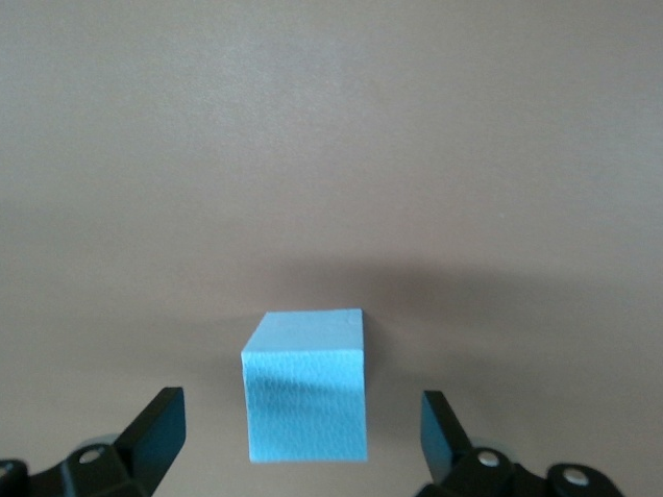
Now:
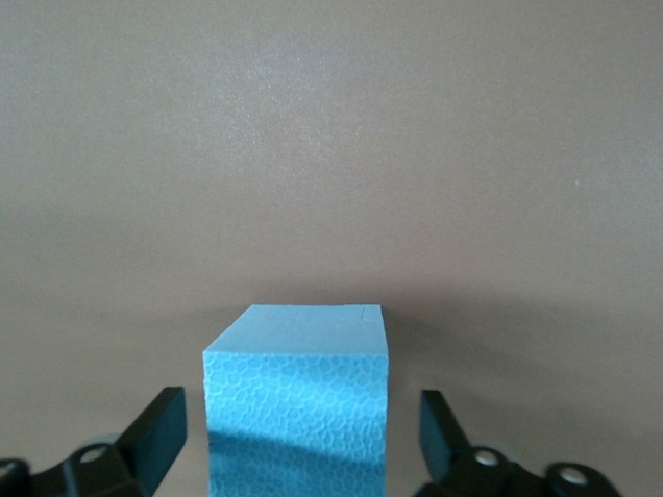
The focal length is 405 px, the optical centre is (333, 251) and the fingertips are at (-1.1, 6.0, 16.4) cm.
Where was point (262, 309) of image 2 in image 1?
[275, 316]
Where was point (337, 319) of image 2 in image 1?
[329, 323]
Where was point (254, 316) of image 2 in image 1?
[271, 322]
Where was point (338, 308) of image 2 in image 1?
[330, 313]
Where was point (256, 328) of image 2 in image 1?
[274, 333]
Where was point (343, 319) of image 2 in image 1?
[334, 322]
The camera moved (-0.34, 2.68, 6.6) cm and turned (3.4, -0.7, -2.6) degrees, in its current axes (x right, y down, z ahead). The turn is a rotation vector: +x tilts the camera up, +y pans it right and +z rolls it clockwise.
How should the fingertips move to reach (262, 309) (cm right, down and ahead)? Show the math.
In image 1: (275, 316)
Lens distortion: small
Corrected for the turn = (275, 316) rotated by (-3.4, 0.7, 2.6) degrees = (276, 338)
Parallax in y = 338 - 309 = 29 px
Pixels from centre = 338 - 251 = 87 px
Depth = (focal length * move down - pixels from centre * move ahead) / parallax = (405 * 2.68 - 87 * 6.6) / 29 = (1085.4 - 574.2) / 29 = 511.2 / 29 = 17.6 cm
Right of the camera = (x - centre x) * depth / focal length = (262 - 333) * 17.6 / 405 = -3.1 cm
Down from the camera = (y - centre y) * depth / focal length = (309 - 251) * 17.6 / 405 = 2.5 cm
From the fingertips = (right, down, depth) - fingertips = (-3.1, 2.5, 17.6) - (-1.1, 6.0, 16.4) = (-2.0, -3.5, 1.2) cm
Would closing now pinch that exact spot? no
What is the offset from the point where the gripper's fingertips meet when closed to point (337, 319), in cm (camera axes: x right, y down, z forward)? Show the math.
In image 1: (329, 323)
Lens distortion: small
Corrected for the turn = (329, 323) rotated by (-3.4, 0.7, 2.6) degrees = (330, 348)
Parallax in y = 348 - 319 = 29 px
Pixels from centre = 348 - 251 = 97 px
Depth = (focal length * move down - pixels from centre * move ahead) / parallax = (405 * 2.68 - 97 * 6.6) / 29 = (1085.4 - 640.2) / 29 = 445.2 / 29 = 15.4 cm
Right of the camera = (x - centre x) * depth / focal length = (337 - 333) * 15.4 / 405 = 0.2 cm
Down from the camera = (y - centre y) * depth / focal length = (319 - 251) * 15.4 / 405 = 2.6 cm
From the fingertips = (right, down, depth) - fingertips = (0.2, 2.6, 15.4) - (-1.1, 6.0, 16.4) = (1.3, -3.4, -1.0) cm
Would closing now pinch that exact spot? no
